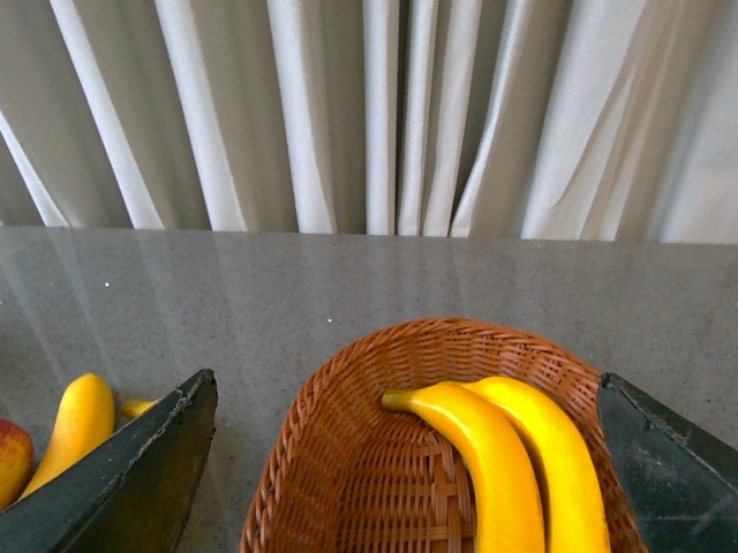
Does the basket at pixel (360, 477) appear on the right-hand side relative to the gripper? No.
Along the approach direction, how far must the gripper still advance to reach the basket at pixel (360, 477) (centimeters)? 13.7 centimeters from the fingertips.
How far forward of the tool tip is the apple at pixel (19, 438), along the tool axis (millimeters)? Approx. 142 millimeters.
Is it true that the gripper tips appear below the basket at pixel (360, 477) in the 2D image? No.
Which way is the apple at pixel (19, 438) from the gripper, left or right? Left, I think.
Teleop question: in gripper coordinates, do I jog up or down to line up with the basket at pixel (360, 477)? The gripper should go down.
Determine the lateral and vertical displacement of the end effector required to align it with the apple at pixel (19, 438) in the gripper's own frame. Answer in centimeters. Move the gripper 25.1 centimeters to the left and 18.2 centimeters down.
